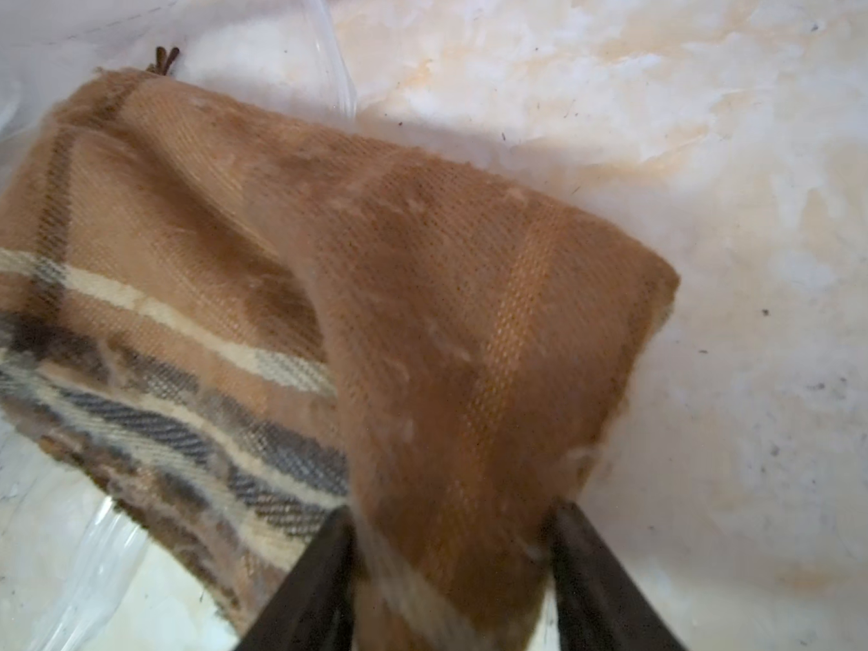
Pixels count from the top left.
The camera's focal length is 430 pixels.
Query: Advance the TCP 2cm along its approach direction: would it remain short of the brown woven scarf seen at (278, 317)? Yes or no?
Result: yes
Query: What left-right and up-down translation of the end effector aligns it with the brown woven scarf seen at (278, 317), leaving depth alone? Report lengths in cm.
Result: Needs 4.6cm to the left and 3.1cm up to point at the brown woven scarf seen at (278, 317).
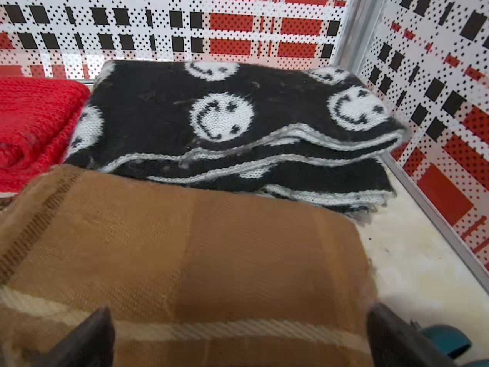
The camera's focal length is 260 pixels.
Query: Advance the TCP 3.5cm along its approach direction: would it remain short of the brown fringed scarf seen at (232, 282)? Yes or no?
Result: yes
